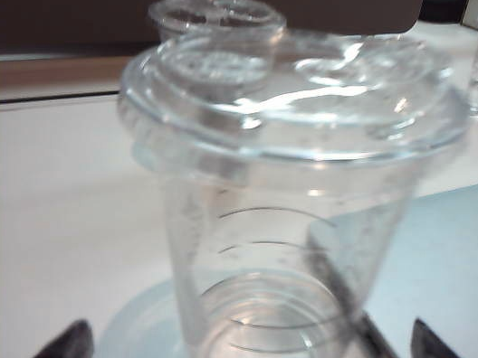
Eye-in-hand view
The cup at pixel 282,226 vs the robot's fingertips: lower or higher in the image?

higher

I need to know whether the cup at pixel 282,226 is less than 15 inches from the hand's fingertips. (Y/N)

Y

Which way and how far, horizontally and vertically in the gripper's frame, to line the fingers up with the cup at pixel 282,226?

right by 0.1 inches, down by 3.9 inches

